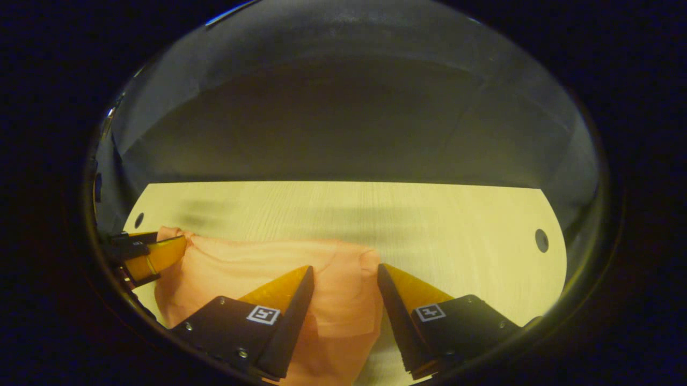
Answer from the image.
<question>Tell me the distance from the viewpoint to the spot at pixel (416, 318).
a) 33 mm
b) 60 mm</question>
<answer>b</answer>
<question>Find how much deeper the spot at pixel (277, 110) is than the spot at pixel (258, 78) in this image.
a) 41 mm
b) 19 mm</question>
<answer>a</answer>
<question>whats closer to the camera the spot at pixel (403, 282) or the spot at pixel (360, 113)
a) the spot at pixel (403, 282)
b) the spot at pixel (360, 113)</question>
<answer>a</answer>
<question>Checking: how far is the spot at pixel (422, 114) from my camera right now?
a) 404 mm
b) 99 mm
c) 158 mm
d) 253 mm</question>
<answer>c</answer>
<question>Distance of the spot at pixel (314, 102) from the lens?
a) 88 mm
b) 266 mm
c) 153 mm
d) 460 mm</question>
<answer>c</answer>
